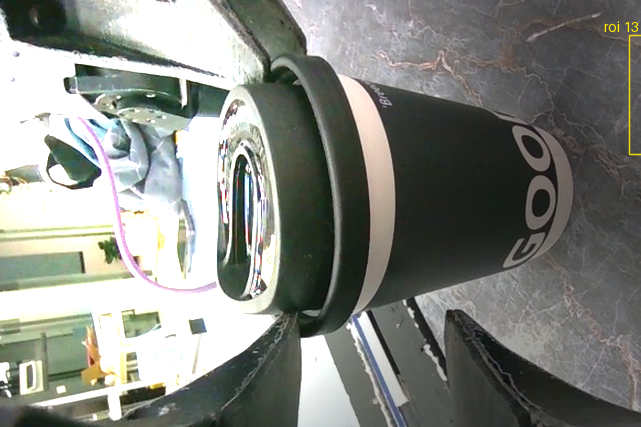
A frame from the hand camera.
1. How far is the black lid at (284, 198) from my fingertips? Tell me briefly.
I estimate 0.052 meters.
